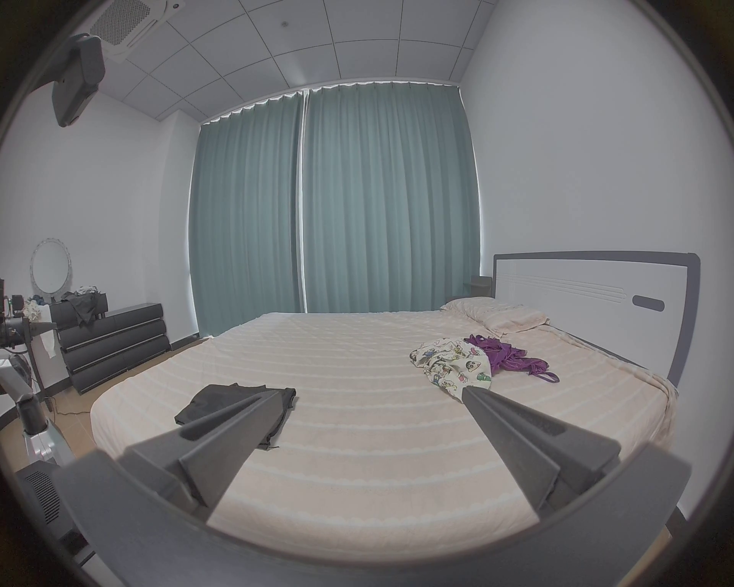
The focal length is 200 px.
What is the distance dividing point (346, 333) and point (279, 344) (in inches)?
14.87

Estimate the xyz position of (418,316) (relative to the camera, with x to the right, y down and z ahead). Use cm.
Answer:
(37.5, 16.7, 141.7)

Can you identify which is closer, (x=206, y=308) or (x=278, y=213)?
(x=278, y=213)

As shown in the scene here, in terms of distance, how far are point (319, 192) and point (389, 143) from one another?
873 millimetres

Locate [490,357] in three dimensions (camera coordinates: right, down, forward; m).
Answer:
(0.425, 0.220, 0.597)

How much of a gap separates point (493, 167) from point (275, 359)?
6.952 ft

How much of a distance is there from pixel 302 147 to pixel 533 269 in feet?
7.539

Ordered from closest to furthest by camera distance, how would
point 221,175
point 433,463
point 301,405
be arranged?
point 433,463, point 301,405, point 221,175

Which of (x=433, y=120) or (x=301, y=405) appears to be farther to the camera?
(x=433, y=120)

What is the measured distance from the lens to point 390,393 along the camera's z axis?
0.568 metres

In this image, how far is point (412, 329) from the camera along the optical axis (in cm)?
114.1

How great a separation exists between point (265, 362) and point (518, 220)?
1778 mm

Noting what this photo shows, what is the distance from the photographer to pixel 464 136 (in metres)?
1.617

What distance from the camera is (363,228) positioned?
183.3 centimetres

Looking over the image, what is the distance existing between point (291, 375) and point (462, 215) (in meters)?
1.981

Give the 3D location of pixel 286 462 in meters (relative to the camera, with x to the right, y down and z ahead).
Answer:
(-0.163, 0.345, 0.312)

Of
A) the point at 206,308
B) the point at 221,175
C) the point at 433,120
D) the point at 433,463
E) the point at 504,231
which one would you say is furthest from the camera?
the point at 206,308

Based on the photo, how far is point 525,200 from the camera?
106.0 cm

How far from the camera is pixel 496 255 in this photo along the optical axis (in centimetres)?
147.2

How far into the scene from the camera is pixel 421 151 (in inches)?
66.04

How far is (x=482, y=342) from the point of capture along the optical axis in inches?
25.55

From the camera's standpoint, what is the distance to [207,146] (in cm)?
173.0

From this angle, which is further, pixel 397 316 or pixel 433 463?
pixel 397 316
